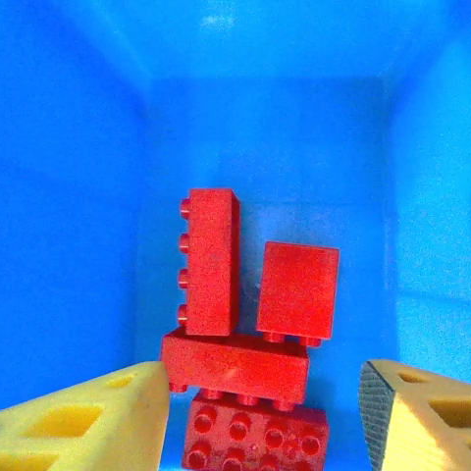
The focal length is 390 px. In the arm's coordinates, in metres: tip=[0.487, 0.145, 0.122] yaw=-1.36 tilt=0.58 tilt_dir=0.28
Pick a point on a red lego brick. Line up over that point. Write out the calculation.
Red lego brick: at (298, 282)
Where the gripper would land: (271, 338)
Offset right in the picture ≈ 0.012 m
Offset up in the picture ≈ 0.024 m
Picture right, in the arm's axes = (cos(yaw), sin(yaw)) = (cos(-1.36), sin(-1.36)) = (0.209, -0.978)
Picture up, in the arm's axes = (-sin(yaw), cos(yaw)) = (0.978, 0.209)
Move = offset right · picture right + offset up · picture up = 0.012 · (0.209, -0.978) + 0.024 · (0.978, 0.209) = (0.026, -0.007) m
New position = tip + move = (0.487, 0.145) + (0.026, -0.007) = (0.513, 0.138) m
Distance to move = √(0.026² + (-0.007)²) = 0.027 m
Lined up to begin with (within 0.02 m)? 0.027 ≥ 0.02, so no
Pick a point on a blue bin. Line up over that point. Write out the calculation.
Blue bin: at (384, 131)
Where the gripper would land: (271, 338)
Offset right in the picture ≈ 0.059 m
Offset up in the picture ≈ 0.099 m
Picture right, in the arm's axes = (cos(yaw), sin(yaw)) = (cos(-1.36), sin(-1.36)) = (0.209, -0.978)
Picture up, in the arm's axes = (-sin(yaw), cos(yaw)) = (0.978, 0.209)
Move = offset right · picture right + offset up · picture up = 0.059 · (0.209, -0.978) + 0.099 · (0.978, 0.209) = (0.109, -0.037) m
New position = tip + move = (0.487, 0.145) + (0.109, -0.037) = (0.596, 0.108) m
Distance to move = √(0.109² + (-0.037)²) = 0.115 m
Lined up to begin with (within 0.02 m)? 0.115 ≥ 0.02, so no
